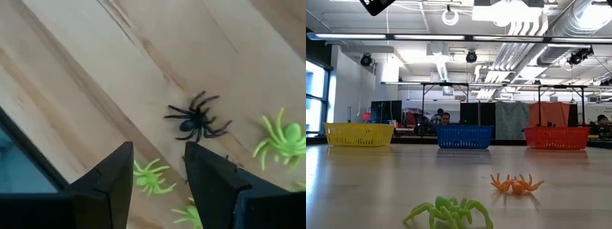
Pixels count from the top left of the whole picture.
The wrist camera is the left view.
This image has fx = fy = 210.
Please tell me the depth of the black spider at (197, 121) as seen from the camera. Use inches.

4.6

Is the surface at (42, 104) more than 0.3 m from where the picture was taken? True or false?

False.

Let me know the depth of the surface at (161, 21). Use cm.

10.6

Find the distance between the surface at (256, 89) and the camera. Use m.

0.102

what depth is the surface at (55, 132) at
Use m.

0.163

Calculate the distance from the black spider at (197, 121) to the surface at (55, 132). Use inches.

4.5

